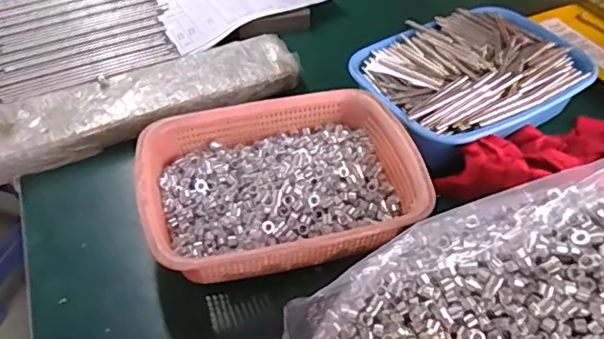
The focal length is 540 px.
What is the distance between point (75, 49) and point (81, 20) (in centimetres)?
5.5

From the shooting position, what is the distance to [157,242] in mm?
492

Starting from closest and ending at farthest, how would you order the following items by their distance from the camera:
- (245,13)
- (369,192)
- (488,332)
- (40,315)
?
(488,332), (40,315), (369,192), (245,13)

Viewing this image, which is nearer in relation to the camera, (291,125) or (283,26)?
(291,125)

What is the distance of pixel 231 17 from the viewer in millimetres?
834

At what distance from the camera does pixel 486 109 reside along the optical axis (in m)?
0.630

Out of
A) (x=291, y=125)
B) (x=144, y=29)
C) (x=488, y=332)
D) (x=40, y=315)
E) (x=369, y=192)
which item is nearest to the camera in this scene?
(x=488, y=332)

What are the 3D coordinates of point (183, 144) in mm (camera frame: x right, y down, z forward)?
(-140, -29, 625)

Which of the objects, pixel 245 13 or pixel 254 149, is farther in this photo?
pixel 245 13

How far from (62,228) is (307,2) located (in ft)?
1.711

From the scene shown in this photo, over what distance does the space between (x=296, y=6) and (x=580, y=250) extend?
578 mm

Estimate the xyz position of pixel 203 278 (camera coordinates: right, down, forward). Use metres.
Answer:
(-0.096, 0.106, 0.514)

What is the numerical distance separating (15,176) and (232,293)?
0.318 meters

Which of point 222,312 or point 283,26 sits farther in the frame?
point 283,26

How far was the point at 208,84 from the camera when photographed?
0.713 m

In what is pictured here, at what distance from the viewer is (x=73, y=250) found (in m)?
0.567

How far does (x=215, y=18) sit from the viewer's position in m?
0.859

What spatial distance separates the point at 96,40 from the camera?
2.459 ft

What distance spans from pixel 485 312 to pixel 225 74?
0.459 m

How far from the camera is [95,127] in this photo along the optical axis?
0.658m

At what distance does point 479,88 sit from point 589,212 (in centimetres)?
22.1

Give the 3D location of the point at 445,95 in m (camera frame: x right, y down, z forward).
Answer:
(0.168, -0.086, 0.641)

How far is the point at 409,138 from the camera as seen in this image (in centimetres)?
60.2
